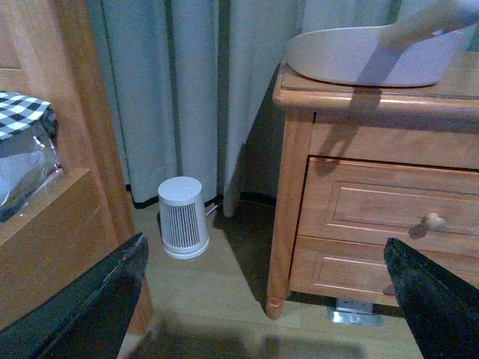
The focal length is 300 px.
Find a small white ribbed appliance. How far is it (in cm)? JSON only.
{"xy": [183, 217], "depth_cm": 76.5}
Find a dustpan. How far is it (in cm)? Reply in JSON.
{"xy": [367, 57], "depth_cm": 34.8}
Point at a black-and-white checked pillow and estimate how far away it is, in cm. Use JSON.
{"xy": [23, 111], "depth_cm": 33.2}
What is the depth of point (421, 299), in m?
0.083
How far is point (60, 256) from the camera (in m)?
0.355
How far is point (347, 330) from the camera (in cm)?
62.3
